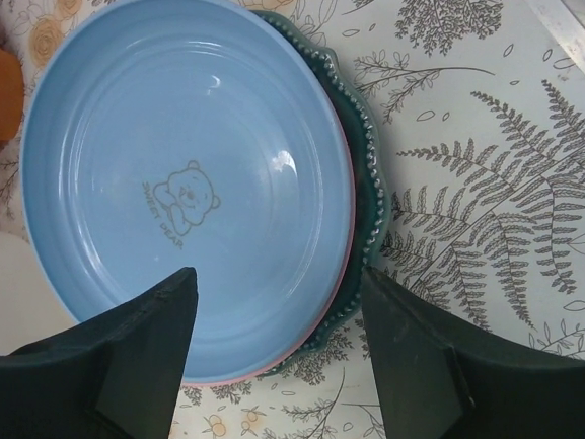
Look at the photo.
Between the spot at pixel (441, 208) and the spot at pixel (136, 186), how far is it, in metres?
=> 0.169
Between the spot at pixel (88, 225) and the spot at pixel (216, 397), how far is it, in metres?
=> 0.138
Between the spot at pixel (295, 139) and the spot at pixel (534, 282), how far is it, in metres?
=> 0.128
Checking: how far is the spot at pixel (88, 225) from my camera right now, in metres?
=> 0.242
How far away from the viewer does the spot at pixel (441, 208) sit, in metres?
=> 0.196
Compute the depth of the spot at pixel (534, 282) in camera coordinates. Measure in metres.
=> 0.182
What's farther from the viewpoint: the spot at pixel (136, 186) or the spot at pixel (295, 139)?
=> spot at pixel (136, 186)
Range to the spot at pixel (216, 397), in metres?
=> 0.260
